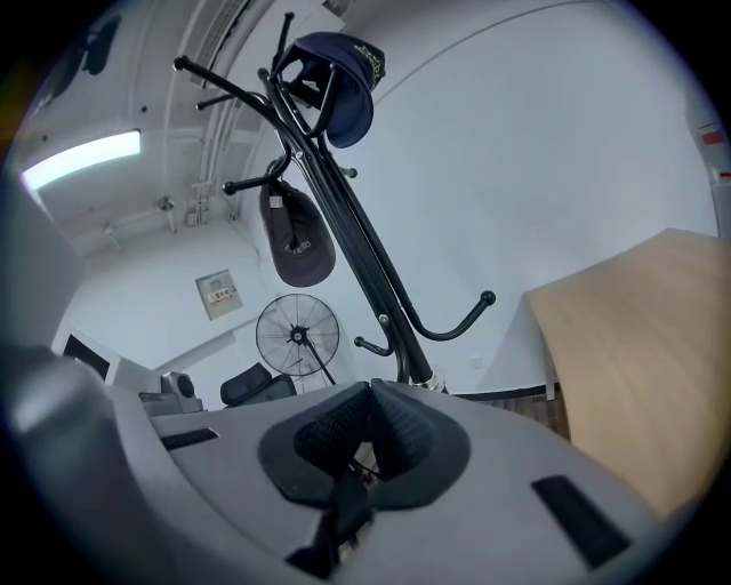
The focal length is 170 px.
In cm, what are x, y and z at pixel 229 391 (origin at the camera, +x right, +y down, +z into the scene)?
(-92.7, 63.7, 86.5)

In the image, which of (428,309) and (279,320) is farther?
(279,320)

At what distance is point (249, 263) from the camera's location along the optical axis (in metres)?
2.199

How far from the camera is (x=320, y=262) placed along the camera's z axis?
0.395 meters

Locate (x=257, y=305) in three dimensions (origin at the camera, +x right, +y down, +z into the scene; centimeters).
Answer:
(-155.1, 15.3, 214.6)

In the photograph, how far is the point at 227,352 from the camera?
173.0 centimetres

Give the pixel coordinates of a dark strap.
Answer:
(343, 502)

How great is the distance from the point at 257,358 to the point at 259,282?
1049 mm

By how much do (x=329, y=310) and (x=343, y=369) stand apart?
85.4 centimetres

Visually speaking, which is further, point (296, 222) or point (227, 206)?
point (227, 206)

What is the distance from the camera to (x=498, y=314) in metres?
0.865

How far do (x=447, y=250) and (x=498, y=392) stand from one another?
1.100 m

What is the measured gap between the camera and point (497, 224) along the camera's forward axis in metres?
0.723

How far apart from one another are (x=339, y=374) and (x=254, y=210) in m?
2.468

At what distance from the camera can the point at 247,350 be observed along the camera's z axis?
1907mm

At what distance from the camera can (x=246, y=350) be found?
1895 mm

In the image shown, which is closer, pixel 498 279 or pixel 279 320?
pixel 498 279

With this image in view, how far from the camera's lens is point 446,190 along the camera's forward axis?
0.799 m
